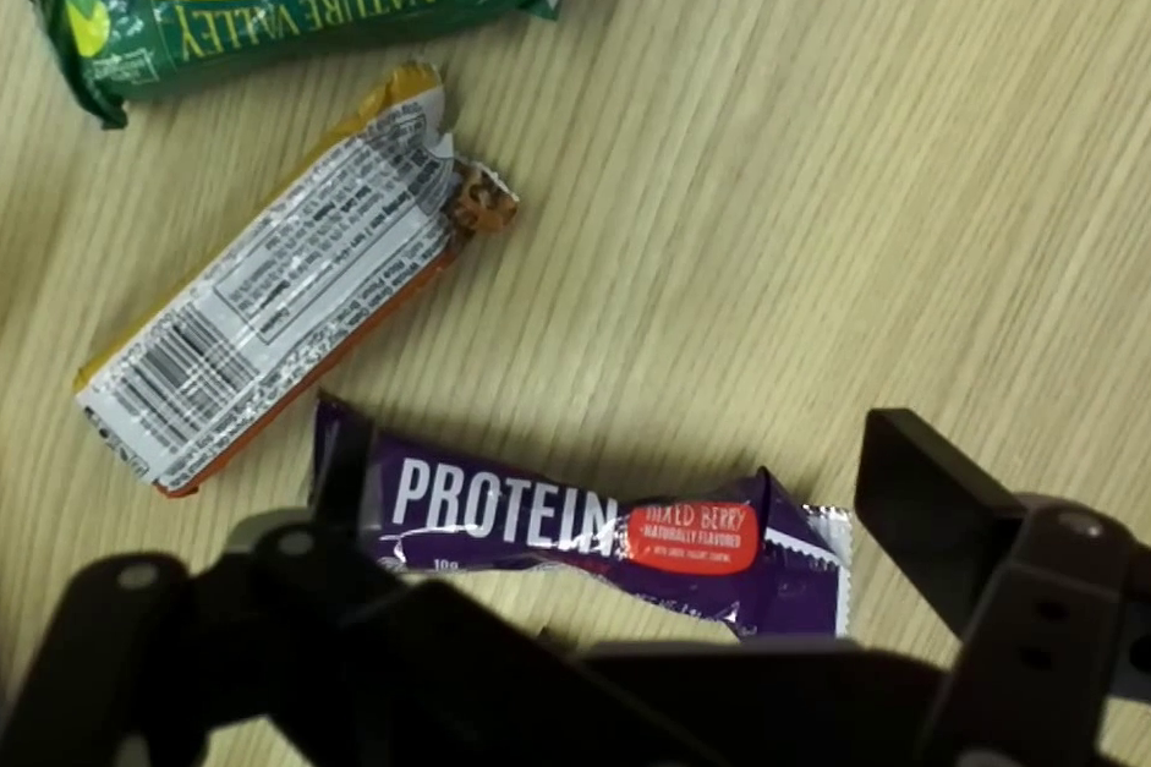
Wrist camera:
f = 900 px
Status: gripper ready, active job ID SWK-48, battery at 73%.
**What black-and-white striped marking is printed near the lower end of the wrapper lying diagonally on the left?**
A barcode

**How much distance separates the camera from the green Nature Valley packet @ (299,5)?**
20.1 cm.

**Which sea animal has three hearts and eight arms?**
An octopus has three hearts and eight arms.

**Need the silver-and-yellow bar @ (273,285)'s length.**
11.6 cm.

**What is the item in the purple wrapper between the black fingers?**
A mixed berry protein bar

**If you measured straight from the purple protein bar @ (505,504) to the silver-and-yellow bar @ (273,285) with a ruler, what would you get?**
7.9 cm.

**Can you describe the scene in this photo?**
Three wrapped snack bars lie on a pale wood-grain surface: a green one partly cut off at the top, one with its printed white back facing up, and a purple one lower down. A black gripper reaches in from the bottom edge, with its fingers on either side of the purple bar.

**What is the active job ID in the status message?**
SWK-48

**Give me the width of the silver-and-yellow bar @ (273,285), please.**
3.8 cm.

